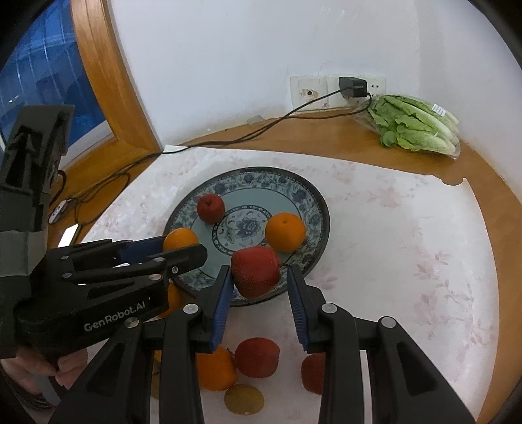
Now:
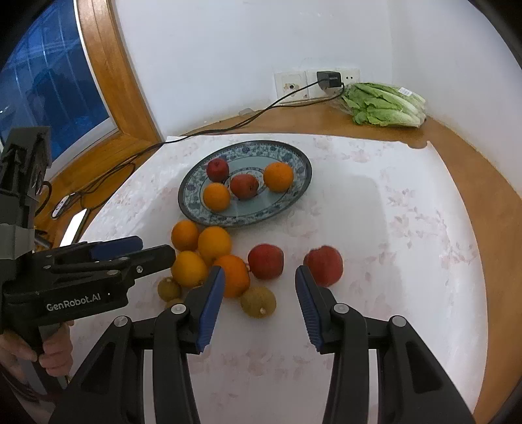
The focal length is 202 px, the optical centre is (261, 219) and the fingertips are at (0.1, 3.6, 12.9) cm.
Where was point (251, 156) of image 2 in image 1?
[254, 187]
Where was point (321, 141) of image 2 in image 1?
[343, 171]
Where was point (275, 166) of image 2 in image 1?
[281, 222]
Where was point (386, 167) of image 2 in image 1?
[418, 214]
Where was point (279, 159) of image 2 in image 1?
[289, 196]
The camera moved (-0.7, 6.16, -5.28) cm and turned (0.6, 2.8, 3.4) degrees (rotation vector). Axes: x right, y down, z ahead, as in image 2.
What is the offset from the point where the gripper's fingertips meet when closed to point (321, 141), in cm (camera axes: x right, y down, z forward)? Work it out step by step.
In image 1: (343, 171)
Lens distortion: too large to triangulate
Estimated depth ≈ 31.2 cm
Right of the camera ≈ 10.2 cm
Down from the camera ≈ -13.1 cm
From the fingertips = (right, down, depth) - fingertips = (10.2, -13.1, 31.2) - (0.1, 3.6, 12.9) = (10.1, -16.7, 18.3) cm
Between the fingers? no
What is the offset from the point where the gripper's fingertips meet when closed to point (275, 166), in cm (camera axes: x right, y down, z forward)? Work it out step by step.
In image 1: (281, 222)
Lens distortion: small
Corrected for the turn = (281, 222) rotated by (-0.6, -2.8, -3.4) degrees = (271, 223)
Disparity in y = 223 - 166 = 57 px
Pixels from centre = 223 - 219 = 4 px
Depth = (focal length * move down - pixels from centre * move ahead) / disparity = (202 * 6.16 - 4 * (-5.28)) / 57 = (1244.32 - (-21.12)) / 57 = 1265.44 / 57 = 22.2 cm
Right of the camera = (x - centre x) * depth / focal length = (275 - 261) * 22.2 / 202 = 1.5 cm
Down from the camera = (y - centre y) * depth / focal length = (166 - 219) * 22.2 / 202 = -5.8 cm
From the fingertips = (right, down, depth) - fingertips = (1.5, -5.8, 22.2) - (0.1, 3.6, 12.9) = (1.4, -9.4, 9.3) cm
Between the fingers? no
